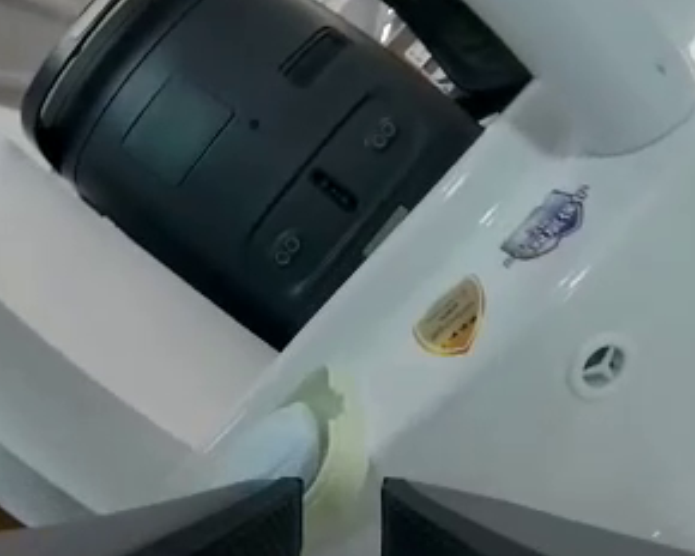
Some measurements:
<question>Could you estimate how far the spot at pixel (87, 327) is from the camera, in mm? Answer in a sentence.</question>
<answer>The spot at pixel (87, 327) is at a depth of 308 millimetres.</answer>
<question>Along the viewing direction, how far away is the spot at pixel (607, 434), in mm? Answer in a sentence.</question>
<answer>The range from the camera to the spot at pixel (607, 434) is 111 millimetres.</answer>
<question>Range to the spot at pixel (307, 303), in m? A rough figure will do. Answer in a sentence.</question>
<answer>The depth of the spot at pixel (307, 303) is 0.56 metres.</answer>
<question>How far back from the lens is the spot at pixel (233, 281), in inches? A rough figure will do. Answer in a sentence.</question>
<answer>Seen from the camera, the spot at pixel (233, 281) lies at a depth of 22 inches.</answer>
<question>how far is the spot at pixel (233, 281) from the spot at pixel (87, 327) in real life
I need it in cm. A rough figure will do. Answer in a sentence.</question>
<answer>Taking depth into account, the spot at pixel (87, 327) and the spot at pixel (233, 281) are 26 centimetres apart.</answer>
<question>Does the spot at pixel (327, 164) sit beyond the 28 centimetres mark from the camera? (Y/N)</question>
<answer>Y</answer>
